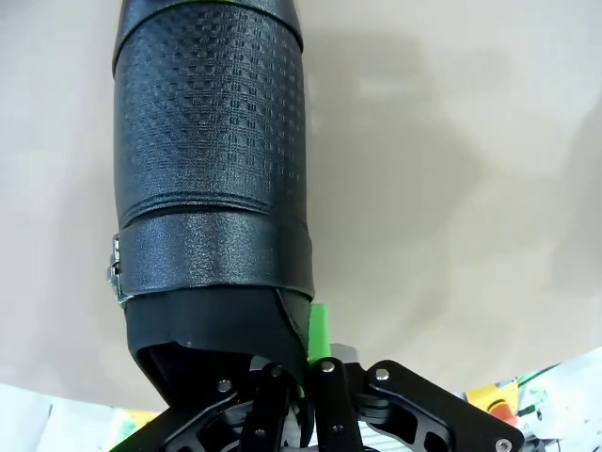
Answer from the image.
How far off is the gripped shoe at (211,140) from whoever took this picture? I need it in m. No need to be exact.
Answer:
0.10 m.
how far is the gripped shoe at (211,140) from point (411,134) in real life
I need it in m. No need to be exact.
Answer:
0.11 m.
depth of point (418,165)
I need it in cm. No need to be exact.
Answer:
17 cm.
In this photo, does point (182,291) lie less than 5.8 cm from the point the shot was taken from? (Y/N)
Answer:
N.
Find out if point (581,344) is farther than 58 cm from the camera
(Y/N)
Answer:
N.
